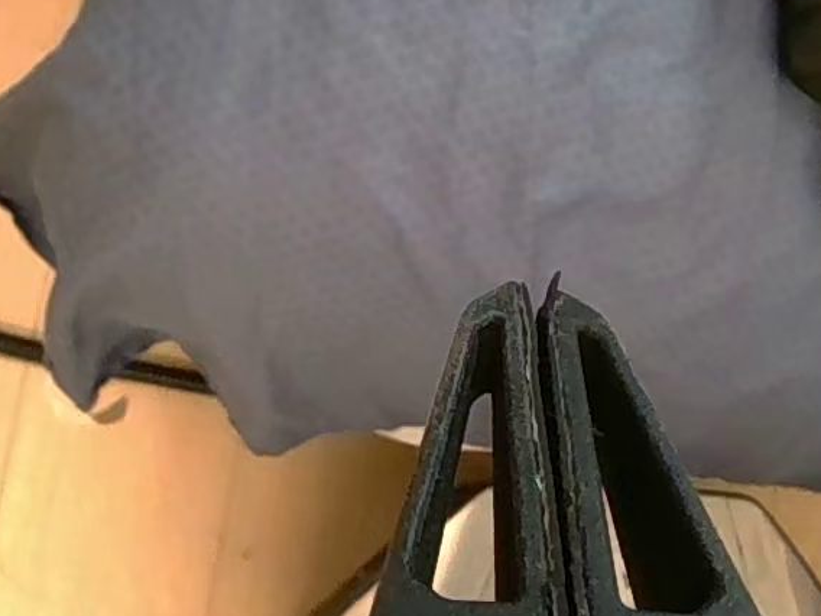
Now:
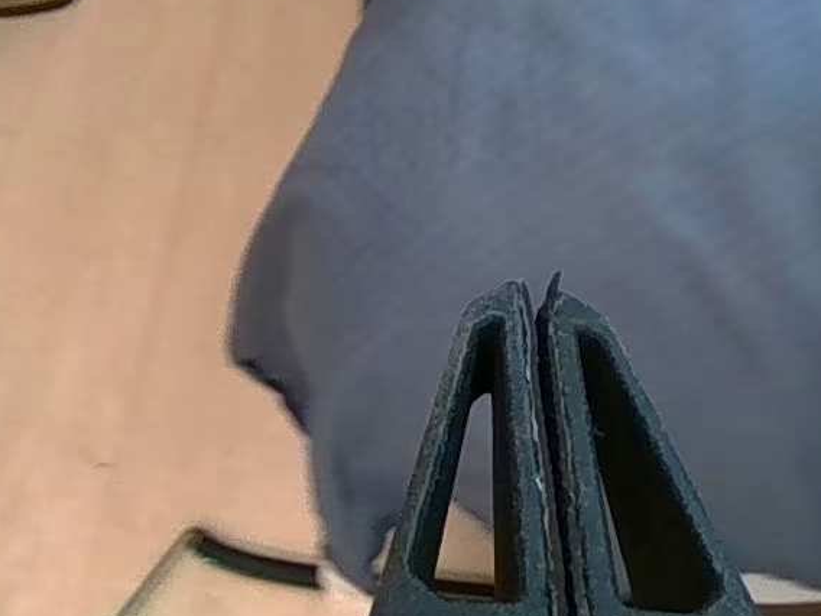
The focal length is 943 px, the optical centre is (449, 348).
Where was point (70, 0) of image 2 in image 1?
out of view
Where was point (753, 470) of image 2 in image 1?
[419, 388]
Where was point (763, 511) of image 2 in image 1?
[423, 413]
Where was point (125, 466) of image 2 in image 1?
out of view
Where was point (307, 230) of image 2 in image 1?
[63, 134]
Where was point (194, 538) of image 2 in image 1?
out of view
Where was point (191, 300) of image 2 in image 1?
out of view
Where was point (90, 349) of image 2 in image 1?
out of view
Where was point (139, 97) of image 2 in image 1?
out of view
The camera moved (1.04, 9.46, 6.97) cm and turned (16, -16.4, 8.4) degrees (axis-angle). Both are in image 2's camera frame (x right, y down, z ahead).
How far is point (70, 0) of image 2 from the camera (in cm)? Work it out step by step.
Match in image 1: out of view, so can't triangulate
Estimated depth ≈ 124.4 cm
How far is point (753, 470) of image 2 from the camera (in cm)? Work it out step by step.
Match in image 1: (419, 388)
Lens distortion: small
With the camera's turn undone = (419, 388) rotated by (-16, 16.4, -8.4) degrees = (729, 653)
Shift in y = 653 − 470 = 183 px
Pixels from centre = 653 − 348 = 305 px
Depth = (focal length × move down − pixels from centre × move ahead) / shift = (943 × 9.46 − 305 × 6.97) / 183 = (8920.78 − 2125.85) / 183 = 6794.93 / 183 = 37.1 cm
